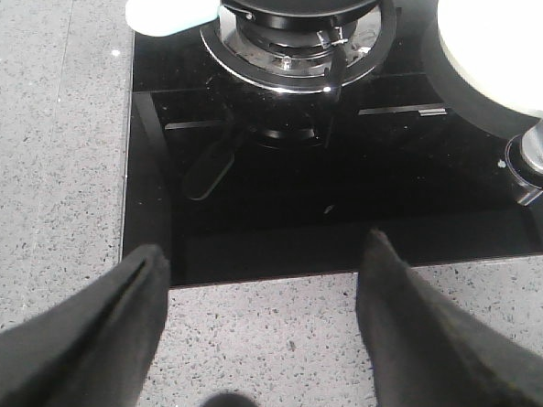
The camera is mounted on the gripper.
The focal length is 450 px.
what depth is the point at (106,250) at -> 31.4 cm
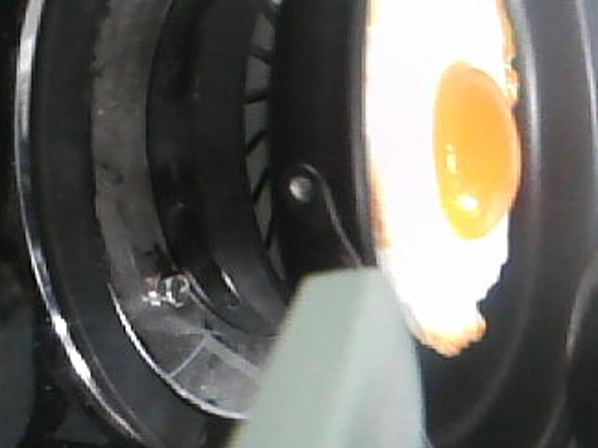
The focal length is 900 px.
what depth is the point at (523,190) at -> 28.2 cm
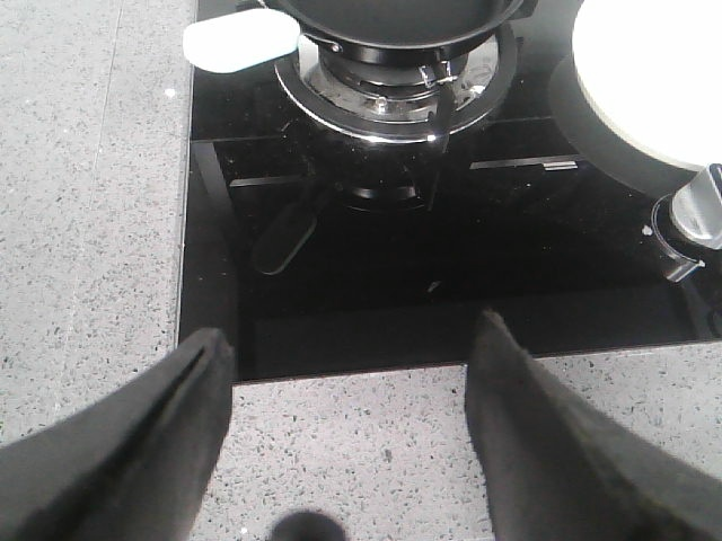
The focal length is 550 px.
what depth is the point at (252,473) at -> 27.5 cm
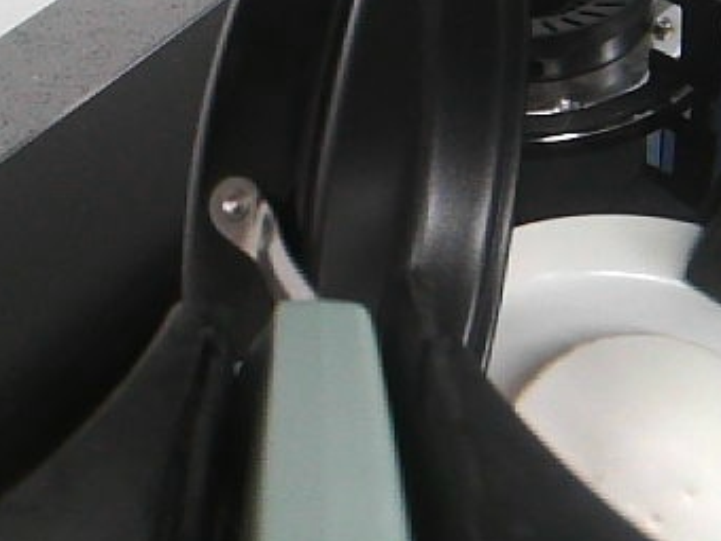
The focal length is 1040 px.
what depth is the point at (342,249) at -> 25.5 cm
